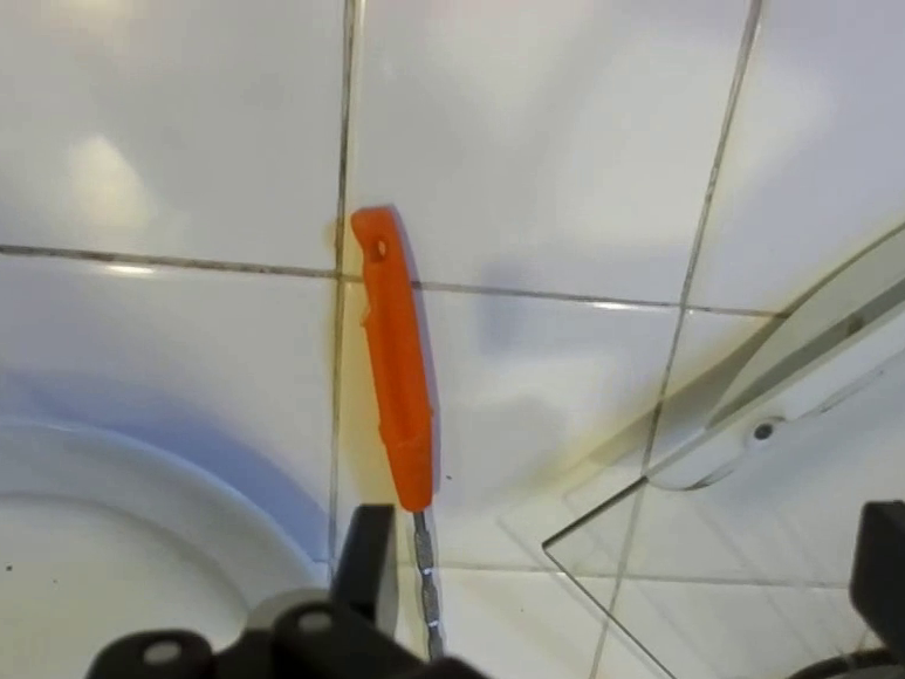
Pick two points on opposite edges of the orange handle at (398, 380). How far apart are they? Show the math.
Actual size ≈ 10.2 cm
Edges: (373, 208), (418, 510)
Size in pixels = sqrt((418 - 373)^2 + (510 - 208)^2) = 305 px
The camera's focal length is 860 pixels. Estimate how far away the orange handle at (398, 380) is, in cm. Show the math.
Distance from the camera = focal length * actual size / size in pixels = 860 * 10.2 / 305 = 28.8 cm
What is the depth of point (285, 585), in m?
0.312
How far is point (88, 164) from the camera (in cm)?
24.3
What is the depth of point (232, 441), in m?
0.290
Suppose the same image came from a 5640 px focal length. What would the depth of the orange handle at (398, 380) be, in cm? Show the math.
Distance from the camera = focal length * actual size / size in pixels = 5640 * 10.2 / 305 = 188.6 cm
